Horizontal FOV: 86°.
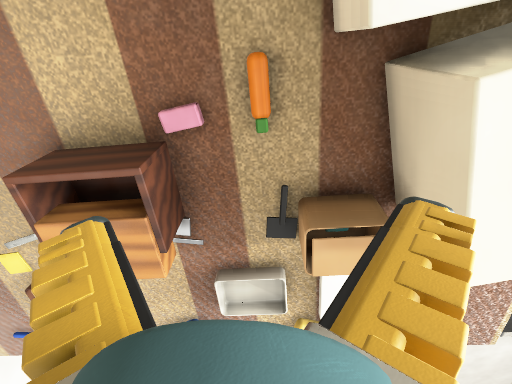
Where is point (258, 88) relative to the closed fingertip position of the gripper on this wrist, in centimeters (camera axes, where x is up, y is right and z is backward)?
(13.8, 0.5, -19.8)

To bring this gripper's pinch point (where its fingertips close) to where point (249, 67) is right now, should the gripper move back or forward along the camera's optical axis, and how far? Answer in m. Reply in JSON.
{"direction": "forward", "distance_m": 0.190}

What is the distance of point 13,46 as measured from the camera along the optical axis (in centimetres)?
32.2

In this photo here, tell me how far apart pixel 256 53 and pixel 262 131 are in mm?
86

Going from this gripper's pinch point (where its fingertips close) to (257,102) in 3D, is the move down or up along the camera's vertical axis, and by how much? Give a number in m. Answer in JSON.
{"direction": "up", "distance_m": 0.124}

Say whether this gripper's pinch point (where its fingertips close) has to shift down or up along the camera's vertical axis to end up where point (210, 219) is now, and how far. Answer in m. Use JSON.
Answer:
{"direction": "down", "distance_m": 0.024}

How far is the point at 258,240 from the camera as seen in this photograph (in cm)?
44.9

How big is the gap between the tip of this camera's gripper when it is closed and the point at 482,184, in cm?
20.4

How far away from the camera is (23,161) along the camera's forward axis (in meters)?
0.39

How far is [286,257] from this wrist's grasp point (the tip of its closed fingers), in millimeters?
364

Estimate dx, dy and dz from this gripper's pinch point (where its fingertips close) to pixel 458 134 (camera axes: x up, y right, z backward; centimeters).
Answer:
(6.3, 15.8, -9.5)

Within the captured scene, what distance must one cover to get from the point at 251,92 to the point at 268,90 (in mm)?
20

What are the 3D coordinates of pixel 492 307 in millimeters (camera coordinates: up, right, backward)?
(-214, 438, -508)

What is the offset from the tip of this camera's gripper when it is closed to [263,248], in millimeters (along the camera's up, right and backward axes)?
(-75, 14, -341)

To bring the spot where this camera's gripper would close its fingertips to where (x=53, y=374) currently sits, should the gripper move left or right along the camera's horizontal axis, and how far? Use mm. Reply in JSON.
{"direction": "left", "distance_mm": 39}

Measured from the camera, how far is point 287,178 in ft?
1.29

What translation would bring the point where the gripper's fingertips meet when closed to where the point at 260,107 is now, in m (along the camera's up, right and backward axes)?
(0.119, 0.007, -0.208)

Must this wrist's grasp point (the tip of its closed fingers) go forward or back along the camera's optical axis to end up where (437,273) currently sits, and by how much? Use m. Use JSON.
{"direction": "back", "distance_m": 0.048}

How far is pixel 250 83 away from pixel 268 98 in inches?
1.05

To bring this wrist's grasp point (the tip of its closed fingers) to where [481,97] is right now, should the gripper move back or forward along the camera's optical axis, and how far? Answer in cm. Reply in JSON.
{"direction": "forward", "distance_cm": 6.6}
